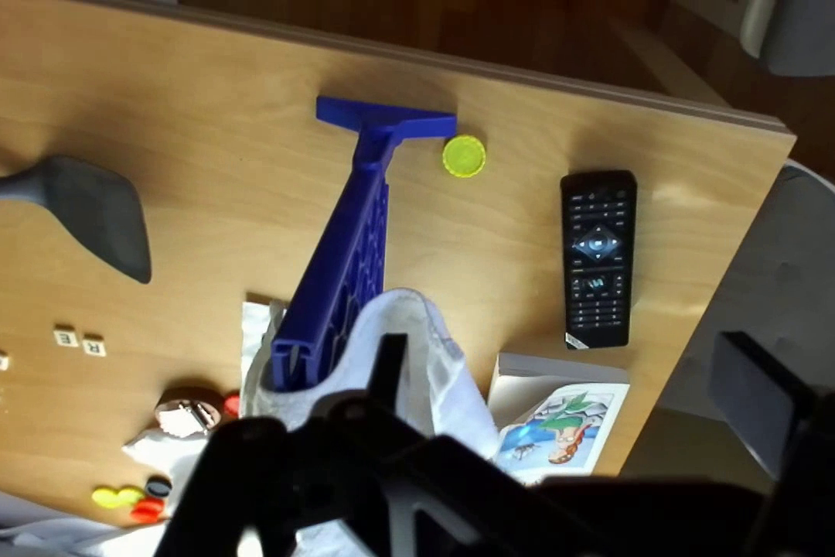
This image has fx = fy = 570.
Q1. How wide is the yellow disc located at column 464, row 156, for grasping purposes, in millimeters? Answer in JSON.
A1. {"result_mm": 34}

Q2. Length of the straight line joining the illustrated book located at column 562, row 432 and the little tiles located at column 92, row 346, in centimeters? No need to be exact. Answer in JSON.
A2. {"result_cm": 47}

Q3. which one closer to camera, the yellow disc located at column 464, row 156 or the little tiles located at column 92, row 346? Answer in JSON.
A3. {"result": "yellow disc"}

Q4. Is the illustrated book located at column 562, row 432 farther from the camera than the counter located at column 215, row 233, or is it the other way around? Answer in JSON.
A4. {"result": "illustrated book"}

